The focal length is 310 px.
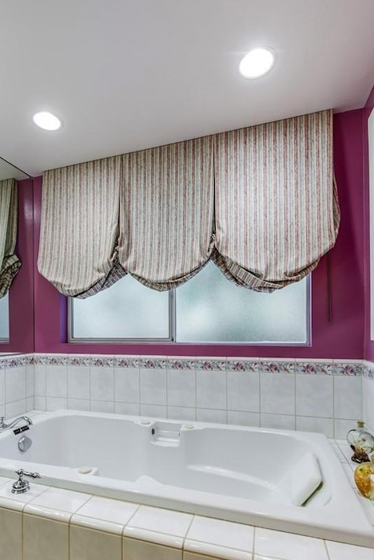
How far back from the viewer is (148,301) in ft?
7.51

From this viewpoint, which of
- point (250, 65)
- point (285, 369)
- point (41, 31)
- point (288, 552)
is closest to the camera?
point (288, 552)

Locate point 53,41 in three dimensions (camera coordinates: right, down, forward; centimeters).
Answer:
(-56, -98, 134)

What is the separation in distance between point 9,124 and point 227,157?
4.34ft

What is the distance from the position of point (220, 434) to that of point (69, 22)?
211 centimetres

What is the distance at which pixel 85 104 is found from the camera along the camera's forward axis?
1.71 metres

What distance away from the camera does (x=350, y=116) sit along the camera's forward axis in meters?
1.94

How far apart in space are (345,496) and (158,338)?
1411 mm

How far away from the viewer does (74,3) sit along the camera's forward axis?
1196 mm

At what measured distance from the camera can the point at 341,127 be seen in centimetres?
196

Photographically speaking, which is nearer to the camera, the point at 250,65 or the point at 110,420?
the point at 250,65

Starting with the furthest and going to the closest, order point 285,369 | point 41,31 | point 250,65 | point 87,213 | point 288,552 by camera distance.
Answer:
point 87,213
point 285,369
point 250,65
point 41,31
point 288,552

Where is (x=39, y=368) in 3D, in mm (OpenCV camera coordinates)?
(-1158, 704, 2310)

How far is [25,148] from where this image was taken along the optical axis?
210cm

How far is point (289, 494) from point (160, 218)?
5.57ft

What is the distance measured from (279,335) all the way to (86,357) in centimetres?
136

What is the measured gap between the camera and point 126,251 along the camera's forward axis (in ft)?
6.96

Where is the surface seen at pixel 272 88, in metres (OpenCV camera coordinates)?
(0.41, -0.94, 1.67)

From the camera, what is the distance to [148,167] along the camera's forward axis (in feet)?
7.12

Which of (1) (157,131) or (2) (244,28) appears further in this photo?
(1) (157,131)

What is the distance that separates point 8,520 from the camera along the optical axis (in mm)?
989

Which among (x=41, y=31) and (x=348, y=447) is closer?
(x=41, y=31)

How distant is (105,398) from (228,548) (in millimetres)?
1481
